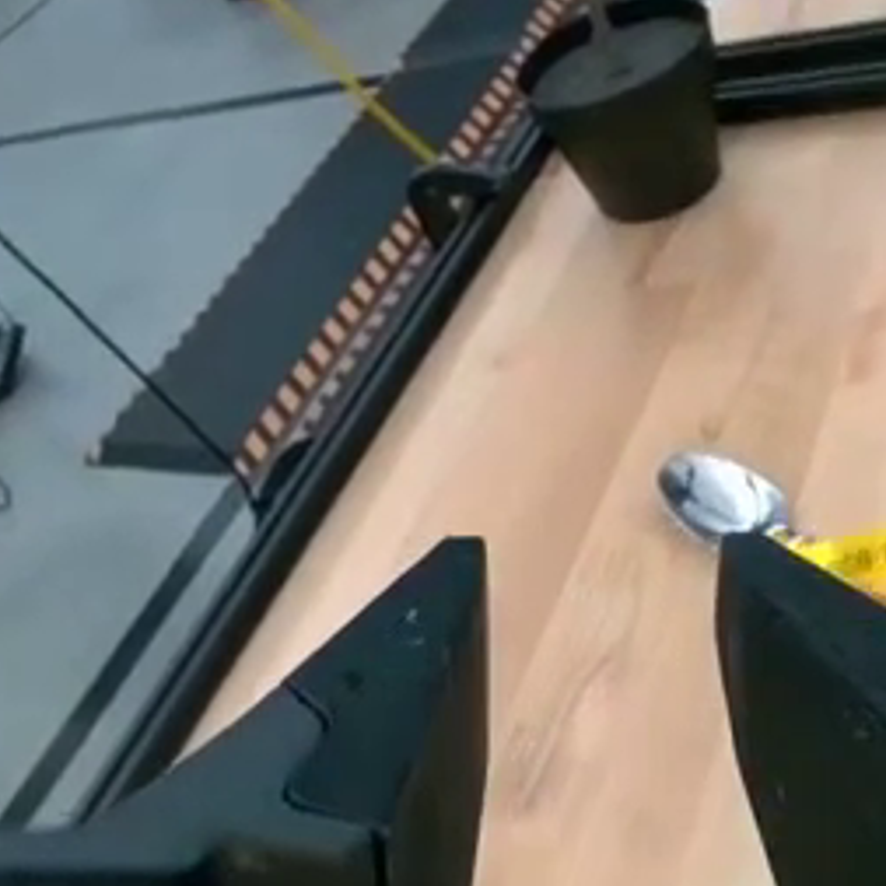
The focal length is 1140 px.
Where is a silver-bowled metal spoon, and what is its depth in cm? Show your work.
Pixel: (723, 499)
Opposite edges: (663, 499), (786, 499)
Size in the image = 786 - 663 = 123 px
Physical size ≈ 5.2 cm
Depth = focal length * physical size / size in the image = 1140 * 5.2 / 123 = 48.2 cm
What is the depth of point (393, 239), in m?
2.555
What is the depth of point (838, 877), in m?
0.082
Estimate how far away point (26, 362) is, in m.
2.917
